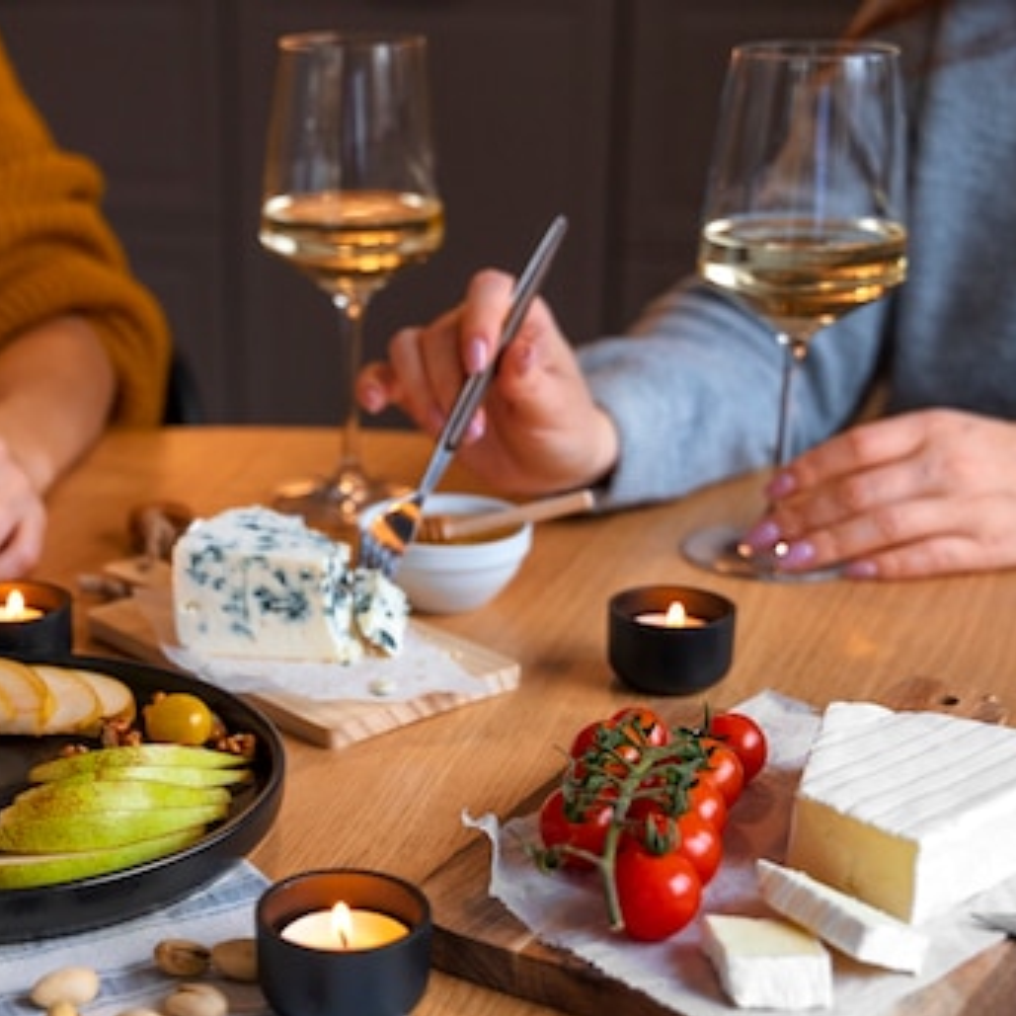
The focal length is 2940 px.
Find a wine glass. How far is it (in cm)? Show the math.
Pixel: (801, 214)
Opposite edges: (747, 576), (830, 42)
Size in pixels = √((830 − 747)² + (576 − 42)²) = 540 px
Physical size ≈ 26.1 cm
Depth = focal length × physical size / size in pixels = 2940 × 26.1 / 540 = 142.1 cm
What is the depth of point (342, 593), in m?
1.33
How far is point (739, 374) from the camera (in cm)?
162.7
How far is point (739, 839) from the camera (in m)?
1.15
